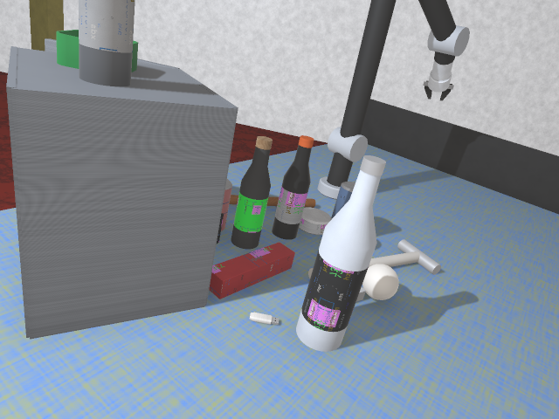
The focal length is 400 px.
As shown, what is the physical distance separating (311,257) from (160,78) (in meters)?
0.468

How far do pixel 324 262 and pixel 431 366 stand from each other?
0.257 m

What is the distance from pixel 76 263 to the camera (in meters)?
0.509

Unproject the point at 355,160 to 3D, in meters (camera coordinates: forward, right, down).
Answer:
(1.158, 0.220, -0.142)

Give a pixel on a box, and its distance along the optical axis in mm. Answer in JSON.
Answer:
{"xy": [250, 269], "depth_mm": 706}

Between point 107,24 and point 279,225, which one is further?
point 279,225

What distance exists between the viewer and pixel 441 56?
1195 mm

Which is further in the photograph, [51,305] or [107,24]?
[51,305]

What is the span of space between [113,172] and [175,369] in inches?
10.54

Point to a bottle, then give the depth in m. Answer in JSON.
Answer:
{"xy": [252, 198], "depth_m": 0.789}

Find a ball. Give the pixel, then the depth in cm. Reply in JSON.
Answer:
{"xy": [381, 282], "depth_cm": 73.3}

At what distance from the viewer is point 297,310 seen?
2.273ft

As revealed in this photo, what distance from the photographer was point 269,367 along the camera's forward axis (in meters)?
0.566

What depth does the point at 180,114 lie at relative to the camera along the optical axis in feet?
1.591

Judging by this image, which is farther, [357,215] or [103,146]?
[357,215]

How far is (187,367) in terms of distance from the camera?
1.766 ft

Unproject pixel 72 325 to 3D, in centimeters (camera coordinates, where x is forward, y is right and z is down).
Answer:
(54.8, -28.3, 15.8)

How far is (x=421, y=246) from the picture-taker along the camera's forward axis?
1.023 meters

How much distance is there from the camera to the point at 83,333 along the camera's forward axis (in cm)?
55.3

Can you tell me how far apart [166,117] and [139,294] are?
10.30 inches
